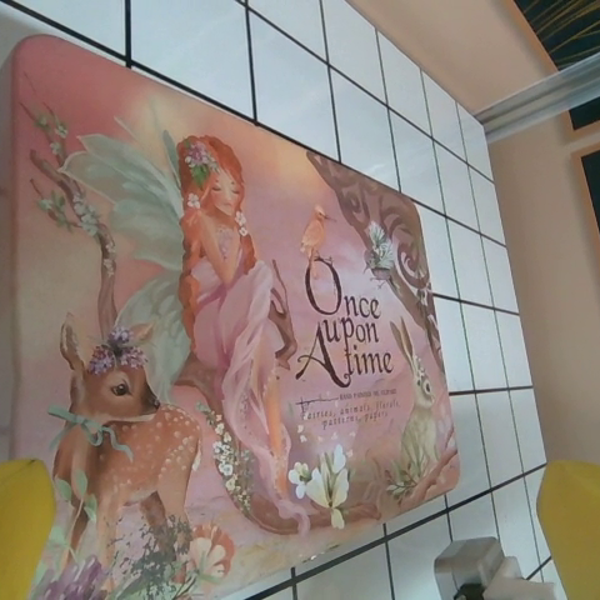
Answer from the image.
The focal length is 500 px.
Getting the TCP in line with the small pale grey block seen at (474, 569) takes 82 mm to the right and 135 mm down.
Laterally, the pink illustrated tin seen at (229, 288) lies away from the gripper tips by 24 mm to the left.
Ignoring sideways offset, the small pale grey block seen at (474, 569) is ahead of the fingertips along the gripper's axis by 77 mm.
Counting only the direction the gripper points, the pink illustrated tin seen at (229, 288) is ahead of the jaw tips by 101 mm.
